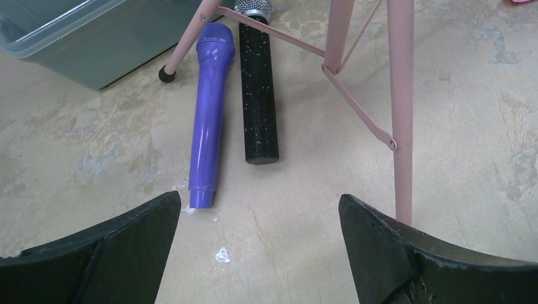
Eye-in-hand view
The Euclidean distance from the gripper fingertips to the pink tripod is 12.7 centimeters.
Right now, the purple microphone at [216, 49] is 24.9 centimeters from the gripper tips.
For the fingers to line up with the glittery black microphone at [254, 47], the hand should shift 1.5 centimeters to the left.
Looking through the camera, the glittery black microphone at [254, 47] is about 33.8 centimeters away.
